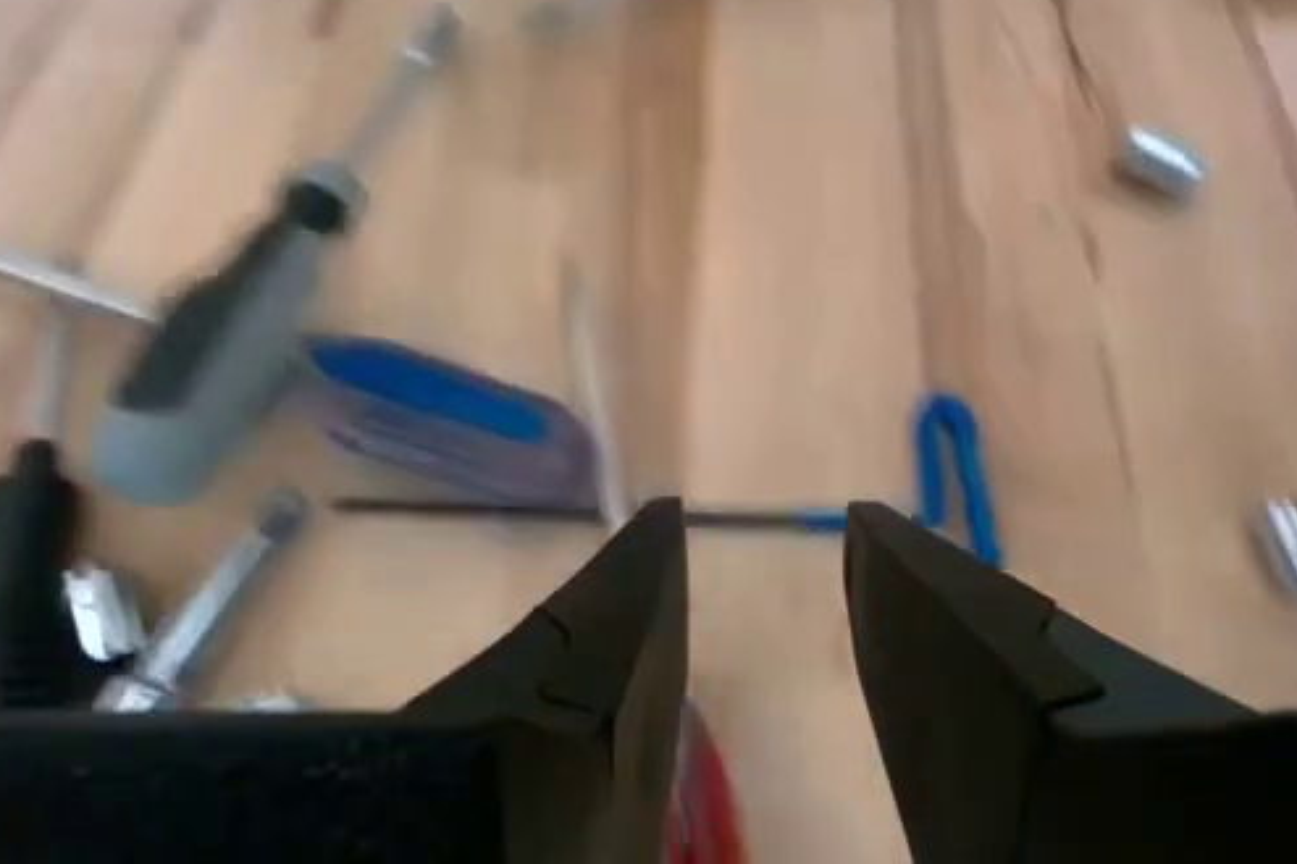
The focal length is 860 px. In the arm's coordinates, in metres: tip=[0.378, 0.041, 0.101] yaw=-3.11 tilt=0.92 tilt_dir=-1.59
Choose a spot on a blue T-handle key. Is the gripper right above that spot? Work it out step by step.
Blue T-handle key: pixel (967, 460)
Spot straight below the gripper: (700, 718)
Offset right in the image ≈ 0.073 m
Offset up in the image ≈ 0.068 m
Image right, in the arm's axes = (cos(yaw), sin(yaw)) = (cos(-3.11), sin(-3.11)) = (-1.000, -0.032)
Image up, in the arm's axes = (-sin(yaw), cos(yaw)) = (0.032, -1.000)
Move = offset right · image right + offset up · image up = 0.073 · (-1.000, -0.032) + 0.068 · (0.032, -1.000) = (-0.071, -0.070) m
Goal = tip + move = (0.378, 0.041) + (-0.071, -0.070) = (0.307, -0.029) m
Length of the move = √((-0.071)² + (-0.070)²) = 0.100 m
Lined up (within 0.02 m)? 0.100 ≥ 0.02, so no
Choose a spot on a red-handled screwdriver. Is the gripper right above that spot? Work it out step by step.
Red-handled screwdriver: pixel (694, 799)
Spot straight below the gripper: (700, 718)
Offset right in the image ≈ -0.002 m
Offset up in the image ≈ -0.018 m
Image right, in the arm's axes = (cos(yaw), sin(yaw)) = (cos(-3.11), sin(-3.11)) = (-1.000, -0.032)
Image up, in the arm's axes = (-sin(yaw), cos(yaw)) = (0.032, -1.000)
Move = offset right · image right + offset up · image up = -0.002 · (-1.000, -0.032) + (-0.018) · (0.032, -1.000) = (0.001, 0.018) m
Goal = tip + move = (0.378, 0.041) + (0.001, 0.018) = (0.379, 0.059) m
Length of the move = √(0.001² + 0.018²) = 0.018 m
Lined up (within 0.02 m)? 0.018 < 0.02, so yes
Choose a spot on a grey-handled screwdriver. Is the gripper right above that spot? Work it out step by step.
Grey-handled screwdriver: pixel (234, 353)
Spot straight below the gripper: (700, 718)
Offset right in the image ≈ -0.104 m
Offset up in the image ≈ 0.060 m
Image right, in the arm's axes = (cos(yaw), sin(yaw)) = (cos(-3.11), sin(-3.11)) = (-1.000, -0.032)
Image up, in the arm's axes = (-sin(yaw), cos(yaw)) = (0.032, -1.000)
Move = offset right · image right + offset up · image up = -0.104 · (-1.000, -0.032) + 0.060 · (0.032, -1.000) = (0.106, -0.057) m
Goal = tip + move = (0.378, 0.041) + (0.106, -0.057) = (0.484, -0.016) m
Length of the move = √(0.106² + (-0.057)²) = 0.120 m
Lined up (within 0.02 m)? 0.120 ≥ 0.02, so no
